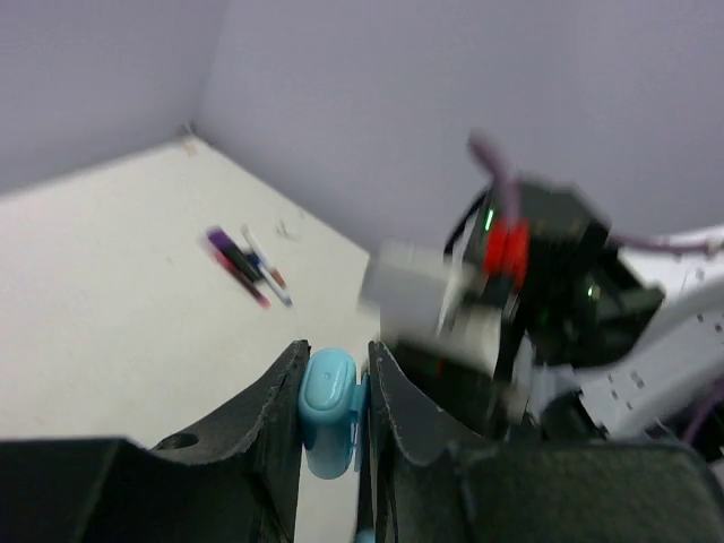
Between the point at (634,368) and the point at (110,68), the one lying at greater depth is the point at (110,68).
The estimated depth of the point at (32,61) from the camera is 50 cm.
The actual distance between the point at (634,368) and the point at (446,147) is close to 43 cm.
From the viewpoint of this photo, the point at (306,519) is 43 cm away.
